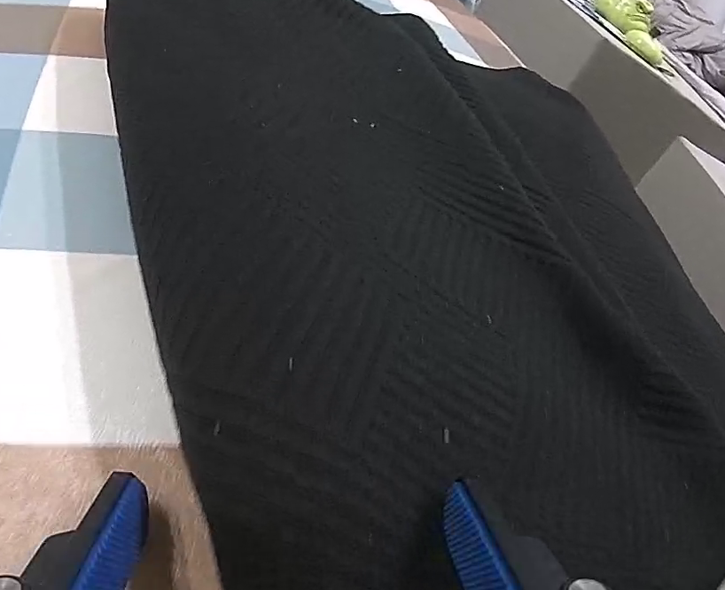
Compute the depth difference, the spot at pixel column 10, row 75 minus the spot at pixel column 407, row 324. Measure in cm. 4.8 centimeters
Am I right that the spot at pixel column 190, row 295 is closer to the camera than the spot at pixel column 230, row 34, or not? yes
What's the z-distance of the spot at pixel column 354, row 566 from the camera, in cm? 11.0 centimeters
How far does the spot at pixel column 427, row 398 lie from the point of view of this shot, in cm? 14.1 centimeters
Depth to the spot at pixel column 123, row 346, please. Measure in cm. 14.9 centimeters
